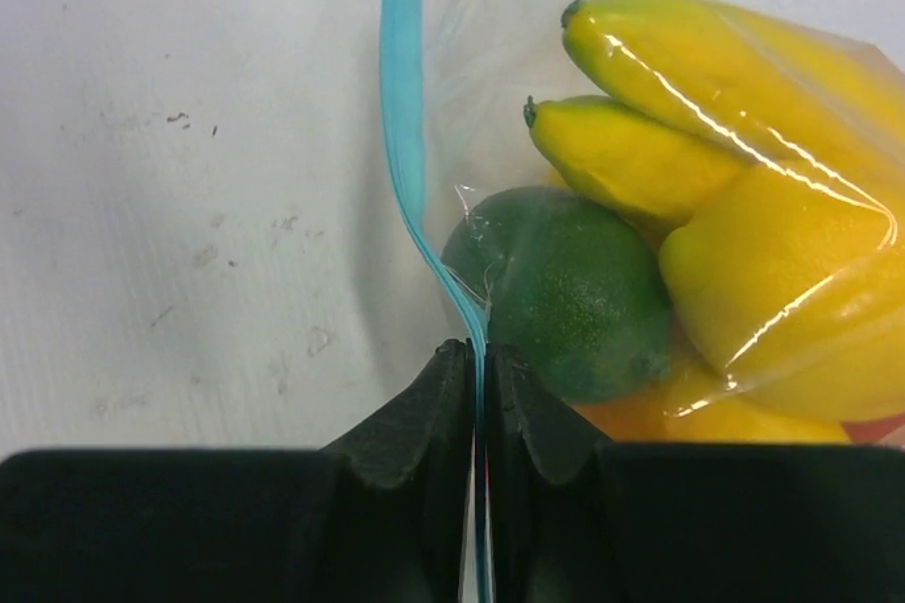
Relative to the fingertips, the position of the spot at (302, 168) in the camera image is higher.
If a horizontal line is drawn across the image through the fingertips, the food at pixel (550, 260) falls above it.
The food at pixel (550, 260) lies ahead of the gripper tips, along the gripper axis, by 2.1 cm.
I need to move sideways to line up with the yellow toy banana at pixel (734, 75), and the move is 6.2 cm to the right.
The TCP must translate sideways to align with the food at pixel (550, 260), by 1.9 cm to the right.
